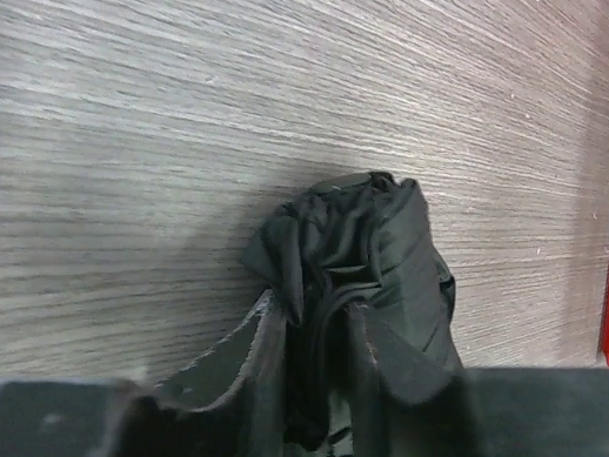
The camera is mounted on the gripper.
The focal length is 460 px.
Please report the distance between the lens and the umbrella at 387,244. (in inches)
It's 5.8 in away.

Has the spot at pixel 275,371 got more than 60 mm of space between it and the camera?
yes

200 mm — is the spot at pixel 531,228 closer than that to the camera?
no

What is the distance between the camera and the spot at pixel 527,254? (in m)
Depth: 0.289 m.

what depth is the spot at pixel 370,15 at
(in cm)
Somewhere near 18.2 cm.

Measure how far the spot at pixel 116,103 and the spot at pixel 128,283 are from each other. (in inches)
It's about 2.0 in.

